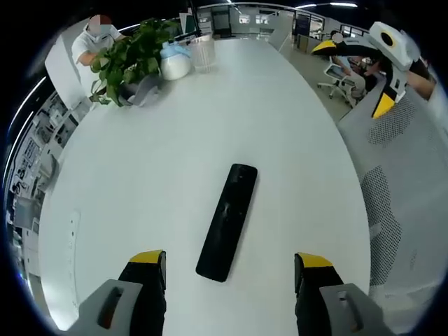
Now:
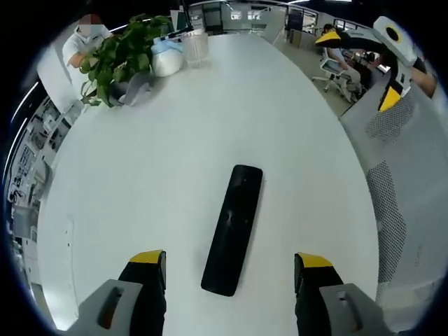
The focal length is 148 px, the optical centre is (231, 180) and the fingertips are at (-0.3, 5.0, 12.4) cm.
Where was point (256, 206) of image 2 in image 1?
[250, 201]
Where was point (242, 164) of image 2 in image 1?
[239, 163]
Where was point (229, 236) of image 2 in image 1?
[224, 227]
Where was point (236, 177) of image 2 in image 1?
[233, 174]
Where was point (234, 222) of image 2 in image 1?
[229, 213]
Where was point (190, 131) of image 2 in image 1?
[194, 133]
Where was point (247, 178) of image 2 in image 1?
[243, 175]
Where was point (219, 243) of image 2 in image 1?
[214, 237]
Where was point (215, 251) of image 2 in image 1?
[210, 243]
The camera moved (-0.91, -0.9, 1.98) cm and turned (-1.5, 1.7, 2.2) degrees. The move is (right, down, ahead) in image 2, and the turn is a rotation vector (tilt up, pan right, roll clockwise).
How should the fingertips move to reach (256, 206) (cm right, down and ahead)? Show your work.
In image 1: (250, 201)
Lens distortion: small
Corrected for the turn = (250, 201) rotated by (1.5, -1.7, -2.2) degrees = (246, 196)
Parallax in x = 246 - 256 = -10 px
Pixels from centre = 246 - 231 = 15 px
Depth = (focal length × move right - pixels from centre × move ahead) / parallax = (148 × (-0.91) - 15 × 1.98) / (-10) = (-134.68 - 29.7) / (-10) = -164.38 / (-10) = 16.4 cm
Right of the camera = (x - centre x) × depth / focal length = (256 - 231) × 16.4 / 148 = 2.8 cm
Down from the camera = (y - centre y) × depth / focal length = (206 - 180) × 16.4 / 148 = 2.9 cm
From the fingertips = (right, down, depth) - fingertips = (2.8, 2.9, 16.4) - (-0.3, 5.0, 12.4) = (3.1, -2.1, 4.0) cm
Would the fingertips close on that exact spot? no
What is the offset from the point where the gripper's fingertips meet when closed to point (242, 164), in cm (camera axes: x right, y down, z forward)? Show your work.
In image 1: (239, 163)
Lens distortion: small
Corrected for the turn = (239, 163) rotated by (1.5, -1.7, -2.2) degrees = (234, 159)
Parallax in x = 234 - 242 = -8 px, too small to triangulate
Depth ≈ 18.5 cm
Right of the camera = (x - centre x) × depth / focal length = (242 - 231) × 18.5 / 148 = 1.4 cm
Down from the camera = (y - centre y) × depth / focal length = (164 - 180) × 18.5 / 148 = -2.0 cm
From the fingertips = (right, down, depth) - fingertips = (1.4, -2.0, 18.5) - (-0.3, 5.0, 12.4) = (1.7, -7.0, 6.1) cm
Would the fingertips close on that exact spot? no
